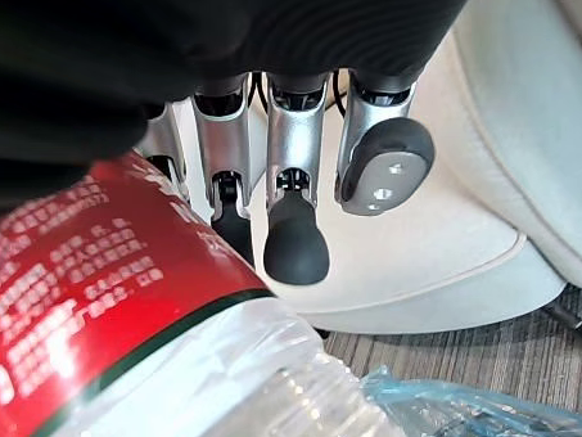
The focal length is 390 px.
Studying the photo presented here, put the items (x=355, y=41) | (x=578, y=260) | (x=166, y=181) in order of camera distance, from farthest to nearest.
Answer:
(x=578, y=260)
(x=166, y=181)
(x=355, y=41)

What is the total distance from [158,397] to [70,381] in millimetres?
14

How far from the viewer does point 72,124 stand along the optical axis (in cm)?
5.2

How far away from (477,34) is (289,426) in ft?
1.46

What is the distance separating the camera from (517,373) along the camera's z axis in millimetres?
636

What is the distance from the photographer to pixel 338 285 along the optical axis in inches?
21.34

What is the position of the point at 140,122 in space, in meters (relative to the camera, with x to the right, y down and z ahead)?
(-0.024, -0.015, 0.060)

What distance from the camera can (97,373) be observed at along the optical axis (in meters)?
0.06

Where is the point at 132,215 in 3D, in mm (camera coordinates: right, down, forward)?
(-32, -1, 77)

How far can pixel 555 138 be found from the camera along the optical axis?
1.519 ft

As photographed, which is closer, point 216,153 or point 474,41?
point 216,153

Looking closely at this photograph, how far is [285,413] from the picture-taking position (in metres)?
0.07

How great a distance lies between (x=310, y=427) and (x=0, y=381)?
0.05m

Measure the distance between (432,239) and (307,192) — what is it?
35.0 cm

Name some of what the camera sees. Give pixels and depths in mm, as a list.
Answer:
- bottle (162, 382): 63 mm

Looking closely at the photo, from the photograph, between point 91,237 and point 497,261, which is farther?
point 497,261

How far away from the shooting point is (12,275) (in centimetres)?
6.9

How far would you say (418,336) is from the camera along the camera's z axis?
79.8 centimetres
